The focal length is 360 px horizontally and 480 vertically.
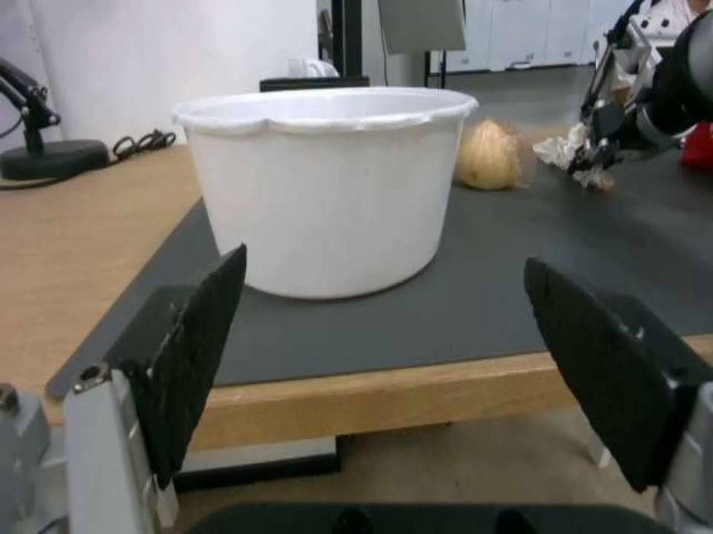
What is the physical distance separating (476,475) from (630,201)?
2.852 ft

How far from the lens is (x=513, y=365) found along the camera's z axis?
0.643 feet

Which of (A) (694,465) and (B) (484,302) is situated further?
(B) (484,302)

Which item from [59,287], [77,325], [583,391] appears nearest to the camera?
[583,391]

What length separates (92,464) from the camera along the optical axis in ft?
0.197

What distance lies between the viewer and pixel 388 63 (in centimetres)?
274.9

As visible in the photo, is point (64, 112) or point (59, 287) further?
point (64, 112)

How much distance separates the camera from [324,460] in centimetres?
105.6

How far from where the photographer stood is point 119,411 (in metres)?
0.068

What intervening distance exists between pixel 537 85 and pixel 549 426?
2.525m

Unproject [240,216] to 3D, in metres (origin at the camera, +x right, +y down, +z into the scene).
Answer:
(-0.072, -0.024, 0.225)

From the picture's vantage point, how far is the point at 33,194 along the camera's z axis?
46.5 cm

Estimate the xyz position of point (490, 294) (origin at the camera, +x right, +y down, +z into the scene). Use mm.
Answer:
(91, 14, 245)

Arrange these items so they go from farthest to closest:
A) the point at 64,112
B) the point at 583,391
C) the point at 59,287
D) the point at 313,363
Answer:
the point at 64,112
the point at 59,287
the point at 313,363
the point at 583,391

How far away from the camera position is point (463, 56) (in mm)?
2749

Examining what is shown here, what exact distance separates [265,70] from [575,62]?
120.85 inches

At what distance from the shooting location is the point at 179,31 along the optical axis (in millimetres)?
699

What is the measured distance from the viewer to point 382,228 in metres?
0.224

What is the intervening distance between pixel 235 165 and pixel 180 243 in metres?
0.149

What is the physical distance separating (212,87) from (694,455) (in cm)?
81.5

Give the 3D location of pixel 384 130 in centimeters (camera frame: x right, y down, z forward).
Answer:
(1.5, -5.6, 19.5)

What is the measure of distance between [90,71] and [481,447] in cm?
124.9
